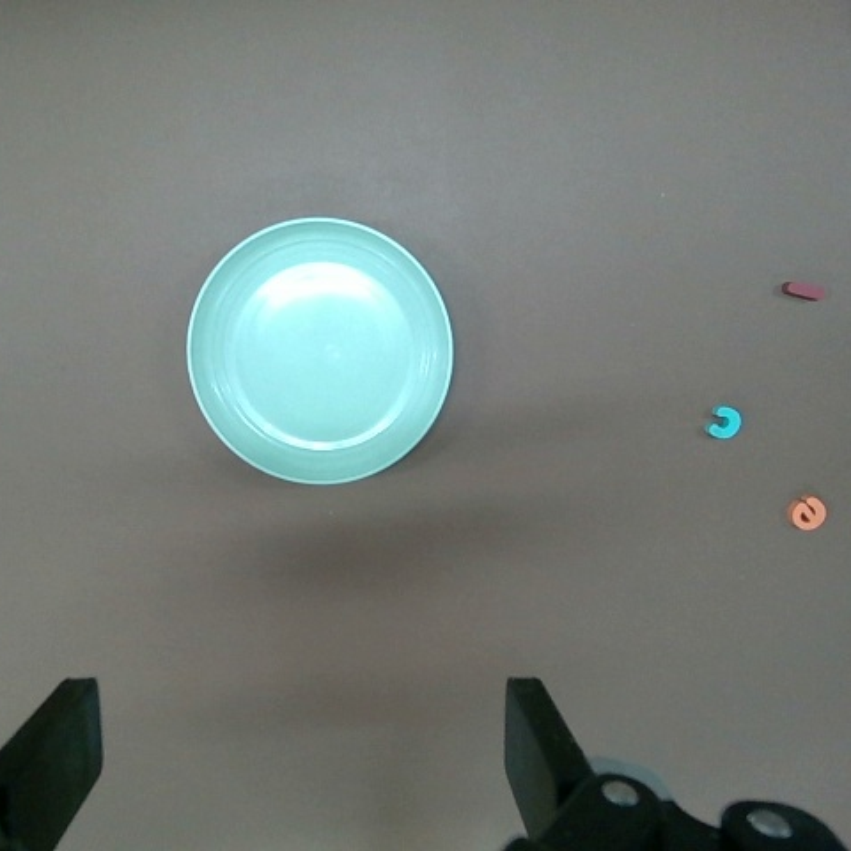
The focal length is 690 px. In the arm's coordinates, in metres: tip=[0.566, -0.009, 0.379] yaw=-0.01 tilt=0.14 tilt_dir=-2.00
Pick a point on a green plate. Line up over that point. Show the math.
Green plate: pixel (320, 351)
Going straight down, the gripper lands at: (362, 409)
Error right in the picture ≈ -0.032 m
Error up in the picture ≈ 0.045 m
Picture right, in the arm's axes = (cos(yaw), sin(yaw)) = (cos(-0.01), sin(-0.01)) = (1.000, -0.010)
Picture up, in the arm's axes = (-sin(yaw), cos(yaw)) = (0.010, 1.000)
Move = error right × picture right + error up × picture up = -0.032 × (1.000, -0.010) + 0.045 × (0.010, 1.000) = (-0.032, 0.045) m
Target = tip + move = (0.566, -0.009) + (-0.032, 0.045) = (0.534, 0.036) m
Length of the move = √((-0.032)² + 0.045²) = 0.055 m
Lined up already (within 0.02 m)? 0.055 ≥ 0.02, so no
